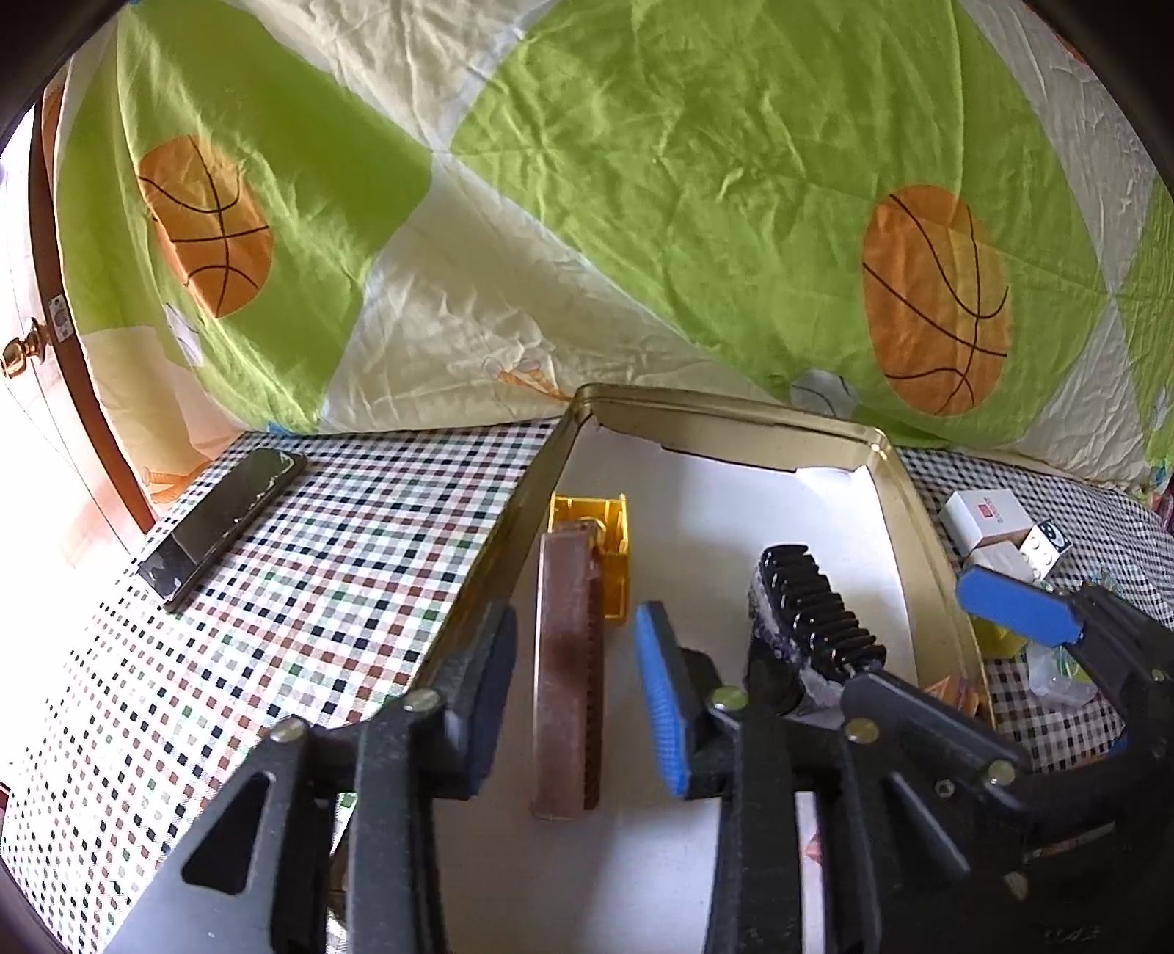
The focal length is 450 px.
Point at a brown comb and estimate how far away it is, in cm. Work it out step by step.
Pixel: (569, 650)
Edge pixels: (535, 669), (603, 670)
Apparent span = sqrt((603 - 535)**2 + (670 - 669)**2) = 68 px
Actual span ~ 2.0 cm
Distance = focal length * actual span / apparent span = 450 * 2.0 / 68 = 13.2 cm
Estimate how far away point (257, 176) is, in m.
0.18
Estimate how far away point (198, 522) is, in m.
0.24
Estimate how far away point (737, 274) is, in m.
0.22
